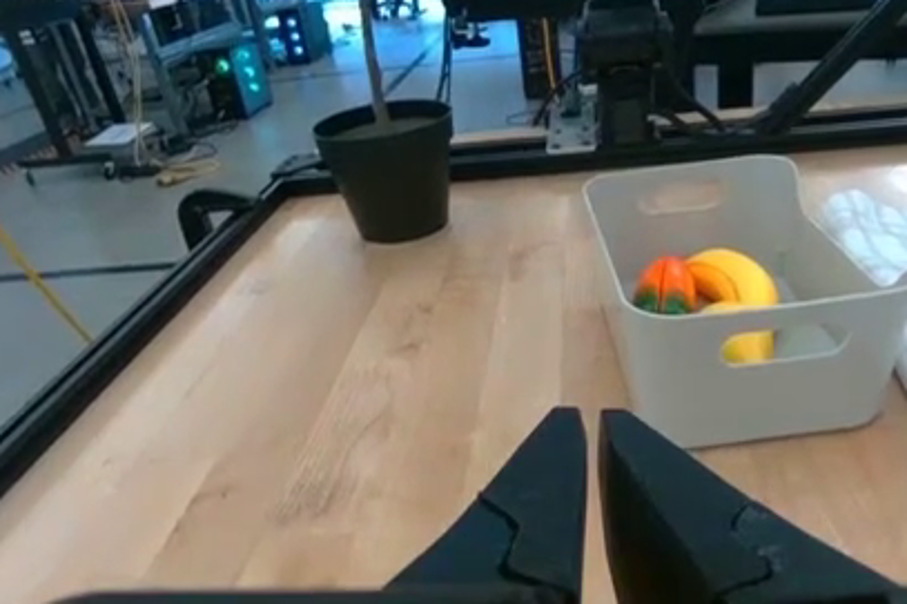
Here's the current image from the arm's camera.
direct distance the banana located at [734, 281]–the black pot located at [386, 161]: 30 cm.
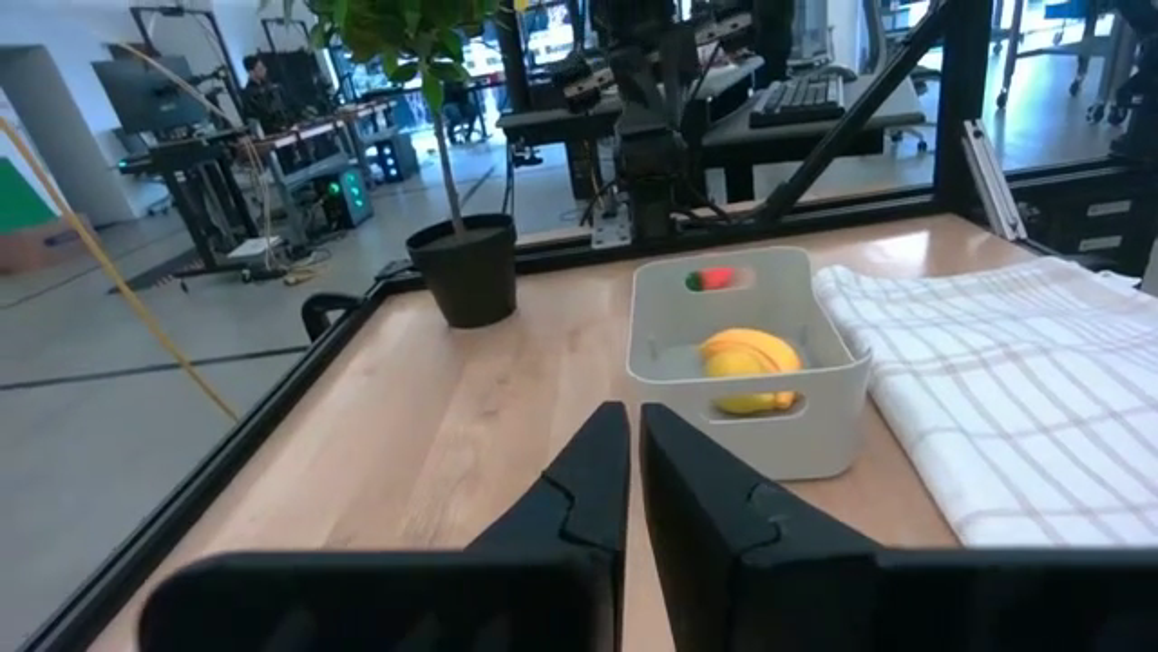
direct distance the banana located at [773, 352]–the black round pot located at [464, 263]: 33 cm.
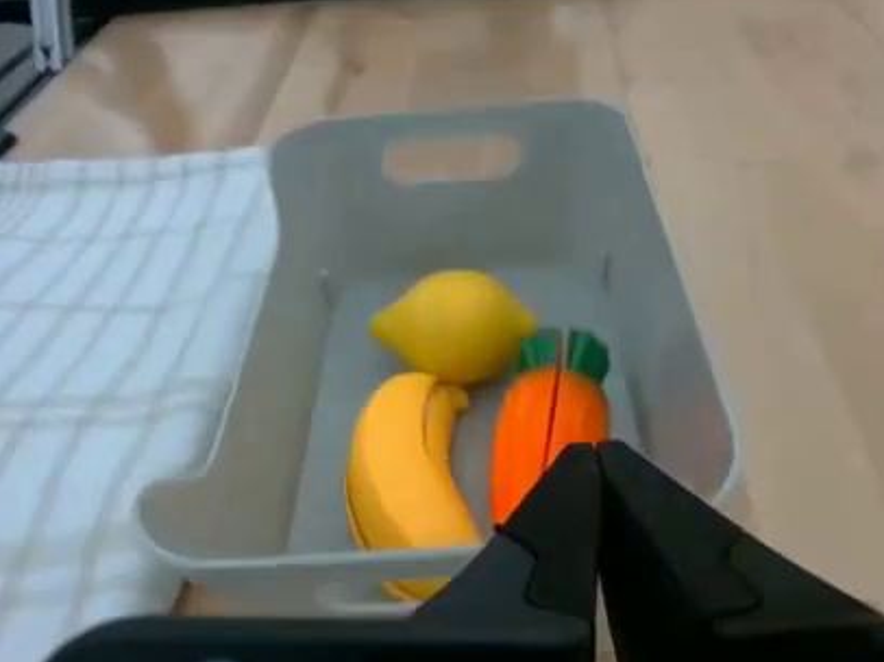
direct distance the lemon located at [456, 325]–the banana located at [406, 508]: 7 cm.
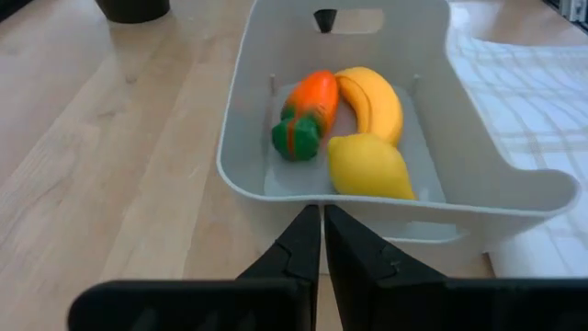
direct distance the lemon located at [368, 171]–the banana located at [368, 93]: 8 cm.
